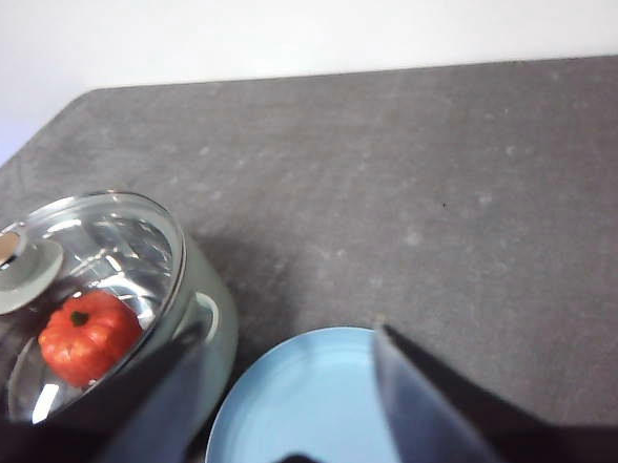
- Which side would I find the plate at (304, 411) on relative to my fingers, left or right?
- Right for the plate at (304, 411).
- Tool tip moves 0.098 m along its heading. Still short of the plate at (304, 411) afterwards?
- Yes.
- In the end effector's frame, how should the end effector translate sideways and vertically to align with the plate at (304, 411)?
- The gripper should go 0.012 m to the right and 0.205 m down.
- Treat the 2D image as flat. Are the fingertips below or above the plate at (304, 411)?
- In the 2D image, the fingertips are above the plate at (304, 411).
